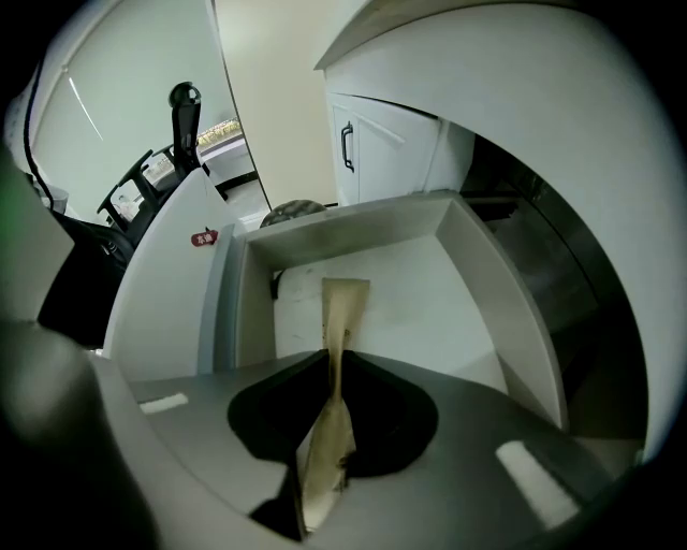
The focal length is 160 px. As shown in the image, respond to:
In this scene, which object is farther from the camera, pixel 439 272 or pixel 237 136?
pixel 237 136

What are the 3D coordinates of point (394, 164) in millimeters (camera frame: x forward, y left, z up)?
(198, -74, 151)

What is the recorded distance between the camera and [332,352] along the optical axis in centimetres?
10.5

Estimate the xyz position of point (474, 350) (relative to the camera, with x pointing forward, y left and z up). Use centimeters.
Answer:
(12.2, -12.9, -7.6)

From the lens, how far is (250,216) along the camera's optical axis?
3.990 feet

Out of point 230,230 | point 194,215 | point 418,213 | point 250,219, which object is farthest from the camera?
point 250,219

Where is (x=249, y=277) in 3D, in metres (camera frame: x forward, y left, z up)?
(0.134, 0.083, -0.005)

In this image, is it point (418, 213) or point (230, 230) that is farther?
point (418, 213)

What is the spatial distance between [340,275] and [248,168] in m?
1.901

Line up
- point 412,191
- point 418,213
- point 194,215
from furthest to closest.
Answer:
point 412,191, point 418,213, point 194,215

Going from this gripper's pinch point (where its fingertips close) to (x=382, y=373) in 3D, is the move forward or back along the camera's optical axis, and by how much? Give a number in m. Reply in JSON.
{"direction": "back", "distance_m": 0.034}

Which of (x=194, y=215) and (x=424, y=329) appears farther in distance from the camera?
(x=424, y=329)

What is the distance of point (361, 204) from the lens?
148mm

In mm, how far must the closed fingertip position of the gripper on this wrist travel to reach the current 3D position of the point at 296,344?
60

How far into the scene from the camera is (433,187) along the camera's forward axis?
0.530ft

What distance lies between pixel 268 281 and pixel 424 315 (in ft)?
0.556

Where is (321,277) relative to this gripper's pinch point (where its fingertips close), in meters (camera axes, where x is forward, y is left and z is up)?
(0.076, 0.016, 0.047)

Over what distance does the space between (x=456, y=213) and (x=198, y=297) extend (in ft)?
0.770

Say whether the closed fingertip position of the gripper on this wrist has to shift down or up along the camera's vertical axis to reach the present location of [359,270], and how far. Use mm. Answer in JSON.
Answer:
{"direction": "up", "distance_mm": 55}

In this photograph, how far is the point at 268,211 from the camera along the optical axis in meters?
1.214

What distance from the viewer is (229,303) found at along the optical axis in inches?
4.08

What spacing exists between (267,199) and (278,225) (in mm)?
1108

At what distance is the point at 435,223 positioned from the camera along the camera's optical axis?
0.172 meters

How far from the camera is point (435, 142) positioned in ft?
0.390

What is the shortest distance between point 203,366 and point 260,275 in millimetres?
102

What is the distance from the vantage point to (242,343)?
0.100 meters

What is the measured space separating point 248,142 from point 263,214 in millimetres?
570
